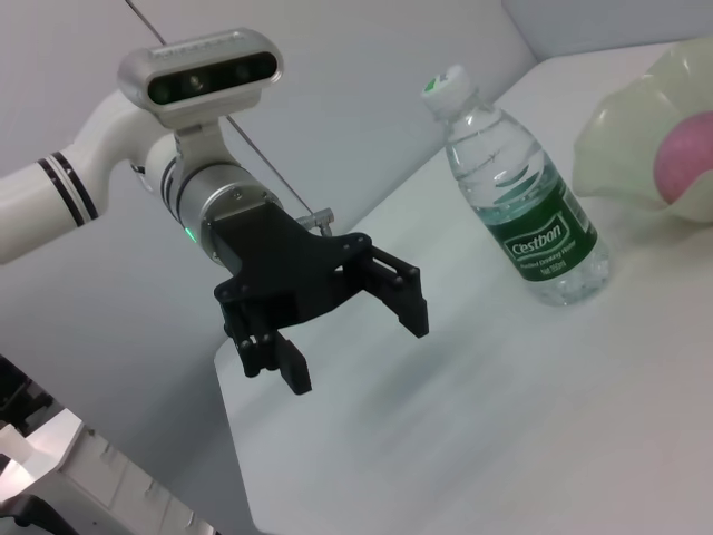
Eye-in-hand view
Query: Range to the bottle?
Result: 16.9 inches.
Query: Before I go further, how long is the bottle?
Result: 7.0 inches.
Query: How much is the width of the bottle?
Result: 2.3 inches.
